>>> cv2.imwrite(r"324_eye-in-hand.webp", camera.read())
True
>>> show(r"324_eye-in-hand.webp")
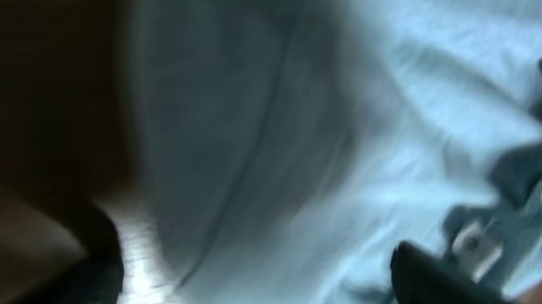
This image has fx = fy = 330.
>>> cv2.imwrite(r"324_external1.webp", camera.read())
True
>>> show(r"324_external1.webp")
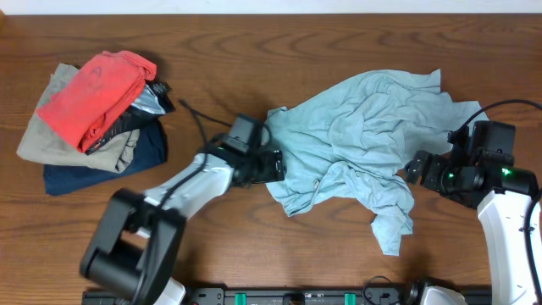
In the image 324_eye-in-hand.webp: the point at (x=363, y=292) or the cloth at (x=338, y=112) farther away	point at (x=363, y=292)
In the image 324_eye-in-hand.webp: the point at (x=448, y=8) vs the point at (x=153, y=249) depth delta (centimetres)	2.9
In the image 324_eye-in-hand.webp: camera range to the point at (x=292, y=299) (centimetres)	13.3
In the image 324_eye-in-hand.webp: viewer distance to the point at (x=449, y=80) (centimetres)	14.0
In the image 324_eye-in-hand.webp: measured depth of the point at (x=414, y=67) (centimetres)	12.9
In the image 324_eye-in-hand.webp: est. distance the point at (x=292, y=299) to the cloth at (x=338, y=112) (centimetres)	7.6
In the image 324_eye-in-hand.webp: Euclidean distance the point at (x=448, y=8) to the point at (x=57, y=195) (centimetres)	14.9
